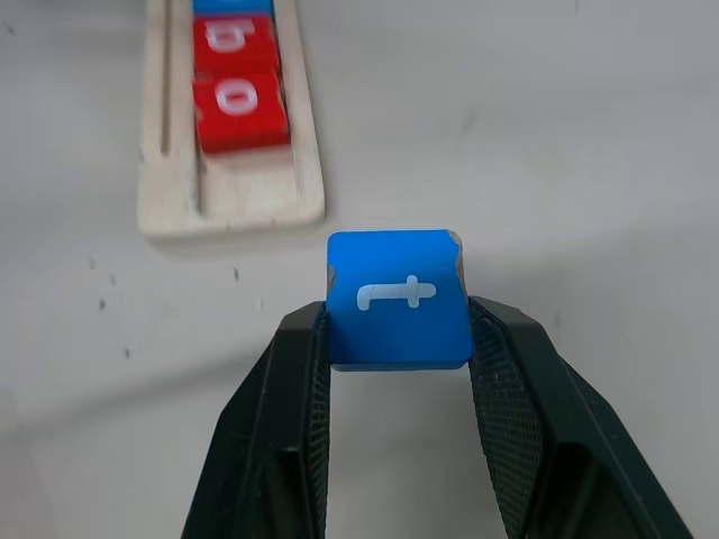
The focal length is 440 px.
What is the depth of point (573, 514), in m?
0.062
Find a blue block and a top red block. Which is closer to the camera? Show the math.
Blue block: at (398, 311), depth ≈ 9.7 cm
Top red block: at (233, 45), depth ≈ 17.1 cm
Compare the depths: 9.7 < 17.1
Answer: blue block
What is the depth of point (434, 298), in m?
0.098
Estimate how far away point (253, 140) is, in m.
0.163
